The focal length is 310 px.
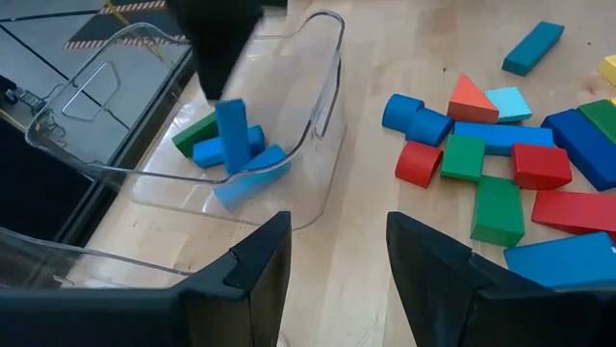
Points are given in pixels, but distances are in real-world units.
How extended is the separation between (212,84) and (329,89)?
0.282 feet

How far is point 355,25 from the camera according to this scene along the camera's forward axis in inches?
16.59

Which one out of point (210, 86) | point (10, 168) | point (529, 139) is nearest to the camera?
point (210, 86)

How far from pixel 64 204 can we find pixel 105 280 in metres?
0.102

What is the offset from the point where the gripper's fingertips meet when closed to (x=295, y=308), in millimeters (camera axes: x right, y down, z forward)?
(-22, 79, 122)

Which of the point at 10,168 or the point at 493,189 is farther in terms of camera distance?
the point at 10,168

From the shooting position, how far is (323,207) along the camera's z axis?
0.905ft

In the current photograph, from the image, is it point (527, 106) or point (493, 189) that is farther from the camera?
point (527, 106)

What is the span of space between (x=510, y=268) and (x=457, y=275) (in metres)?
0.189

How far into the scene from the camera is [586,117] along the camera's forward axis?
0.832 feet

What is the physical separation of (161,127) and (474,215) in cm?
36.2

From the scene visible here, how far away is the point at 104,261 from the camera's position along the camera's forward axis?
294 millimetres

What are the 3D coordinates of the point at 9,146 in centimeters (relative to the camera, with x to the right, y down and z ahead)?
(-29.5, -3.0, 30.3)

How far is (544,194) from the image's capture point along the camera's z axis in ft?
0.774

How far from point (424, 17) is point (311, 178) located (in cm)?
27.3

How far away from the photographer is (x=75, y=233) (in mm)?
310

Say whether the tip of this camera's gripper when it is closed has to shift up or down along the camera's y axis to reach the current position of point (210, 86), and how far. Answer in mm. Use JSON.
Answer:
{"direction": "up", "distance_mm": 84}

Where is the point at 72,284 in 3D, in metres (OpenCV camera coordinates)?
(-0.222, 0.100, 0.287)

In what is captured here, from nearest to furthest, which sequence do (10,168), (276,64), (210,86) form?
(210,86) < (10,168) < (276,64)

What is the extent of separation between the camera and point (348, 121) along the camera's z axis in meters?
0.327

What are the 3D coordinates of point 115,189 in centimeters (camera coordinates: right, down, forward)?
(-21.7, 1.4, 34.4)

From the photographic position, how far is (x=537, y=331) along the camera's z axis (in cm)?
4.4

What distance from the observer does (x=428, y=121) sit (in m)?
0.278

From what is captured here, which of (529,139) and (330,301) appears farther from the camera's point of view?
(529,139)

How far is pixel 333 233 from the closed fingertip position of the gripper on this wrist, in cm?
15.3

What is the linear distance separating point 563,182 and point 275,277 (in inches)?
9.74

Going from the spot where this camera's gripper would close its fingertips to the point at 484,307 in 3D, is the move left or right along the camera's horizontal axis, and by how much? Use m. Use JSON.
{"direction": "right", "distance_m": 0.021}
